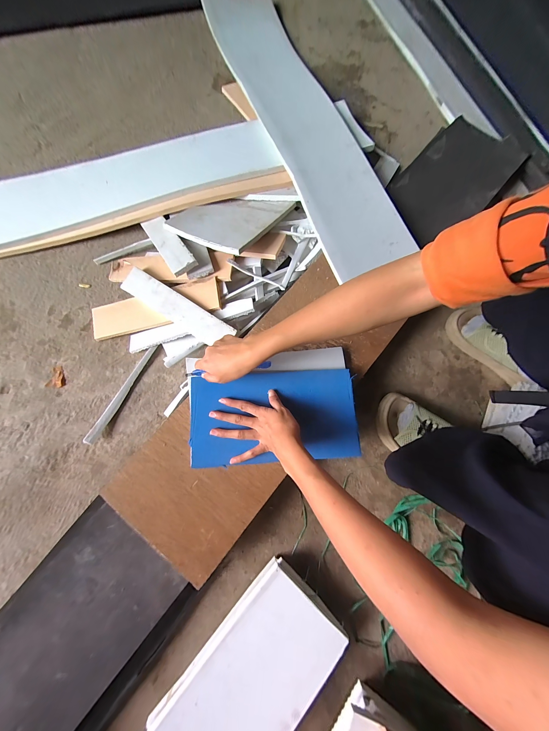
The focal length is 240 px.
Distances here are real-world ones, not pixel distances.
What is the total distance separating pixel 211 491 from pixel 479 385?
1.991ft

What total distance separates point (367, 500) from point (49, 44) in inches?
60.13

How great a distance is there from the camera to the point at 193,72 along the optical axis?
0.730 meters

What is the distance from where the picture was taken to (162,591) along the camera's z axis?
1.223 ft

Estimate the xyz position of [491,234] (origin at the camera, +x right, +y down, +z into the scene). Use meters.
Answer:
(0.168, -0.102, 0.183)

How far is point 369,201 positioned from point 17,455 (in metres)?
0.903

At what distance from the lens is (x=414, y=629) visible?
162mm

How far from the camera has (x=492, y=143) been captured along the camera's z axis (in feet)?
2.124

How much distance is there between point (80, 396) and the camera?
0.488 m

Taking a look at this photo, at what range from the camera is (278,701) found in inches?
14.04

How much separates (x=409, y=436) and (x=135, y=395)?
553 mm

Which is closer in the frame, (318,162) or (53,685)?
(53,685)

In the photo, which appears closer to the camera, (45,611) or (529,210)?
(529,210)

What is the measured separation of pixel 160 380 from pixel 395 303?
18.23 inches

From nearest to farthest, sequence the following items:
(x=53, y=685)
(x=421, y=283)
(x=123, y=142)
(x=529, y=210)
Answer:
(x=529, y=210) < (x=421, y=283) < (x=53, y=685) < (x=123, y=142)

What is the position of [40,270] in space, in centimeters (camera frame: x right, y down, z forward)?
(-55.0, -22.3, 55.5)

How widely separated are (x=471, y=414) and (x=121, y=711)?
2.640ft

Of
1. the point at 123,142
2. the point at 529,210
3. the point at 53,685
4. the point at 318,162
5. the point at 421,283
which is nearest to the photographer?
the point at 529,210

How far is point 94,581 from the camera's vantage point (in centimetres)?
37.1

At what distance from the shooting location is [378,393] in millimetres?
517

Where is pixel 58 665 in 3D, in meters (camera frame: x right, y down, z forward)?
(-0.314, 0.436, 0.344)

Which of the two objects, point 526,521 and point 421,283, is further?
point 421,283

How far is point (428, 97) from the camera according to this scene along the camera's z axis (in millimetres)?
813
